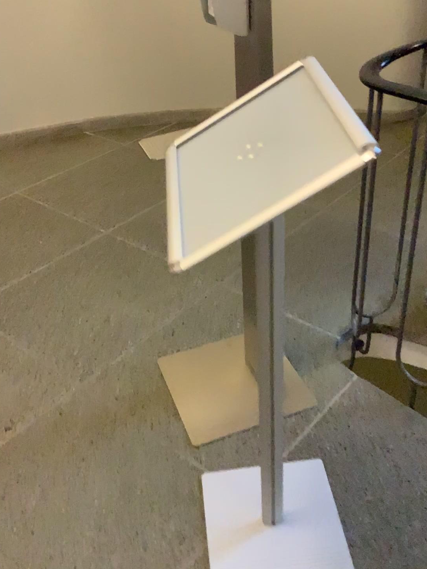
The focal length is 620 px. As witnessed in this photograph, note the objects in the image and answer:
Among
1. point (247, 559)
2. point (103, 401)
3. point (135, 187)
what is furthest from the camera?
point (135, 187)

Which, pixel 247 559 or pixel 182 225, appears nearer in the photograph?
pixel 182 225

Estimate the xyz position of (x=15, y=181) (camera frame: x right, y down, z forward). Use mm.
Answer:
(-1029, -537, 3260)

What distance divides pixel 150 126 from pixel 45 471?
253 centimetres

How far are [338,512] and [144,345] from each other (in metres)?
0.87

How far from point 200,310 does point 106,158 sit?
5.00 ft

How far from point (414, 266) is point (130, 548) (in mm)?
1153

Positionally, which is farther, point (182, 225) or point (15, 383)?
point (15, 383)

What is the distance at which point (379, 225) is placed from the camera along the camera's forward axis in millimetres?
2224

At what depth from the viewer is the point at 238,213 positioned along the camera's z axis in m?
0.87

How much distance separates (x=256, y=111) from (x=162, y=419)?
41.8 inches

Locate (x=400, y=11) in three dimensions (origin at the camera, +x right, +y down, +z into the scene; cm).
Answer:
(101, -148, 330)

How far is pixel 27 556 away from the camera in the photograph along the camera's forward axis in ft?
5.02

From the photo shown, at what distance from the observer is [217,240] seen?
2.85 feet

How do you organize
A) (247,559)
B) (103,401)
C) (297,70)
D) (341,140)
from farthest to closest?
(103,401) → (247,559) → (297,70) → (341,140)

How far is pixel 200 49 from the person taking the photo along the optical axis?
3.61 meters

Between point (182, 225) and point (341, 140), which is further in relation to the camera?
point (182, 225)

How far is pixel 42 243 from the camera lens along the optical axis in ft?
8.98

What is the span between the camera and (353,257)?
177 cm

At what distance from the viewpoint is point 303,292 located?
7.58 ft

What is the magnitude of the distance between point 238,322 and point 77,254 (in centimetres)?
83

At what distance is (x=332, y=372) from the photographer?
1.96 m

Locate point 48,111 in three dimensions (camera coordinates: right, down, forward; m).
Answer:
(-0.97, -1.02, 3.66)
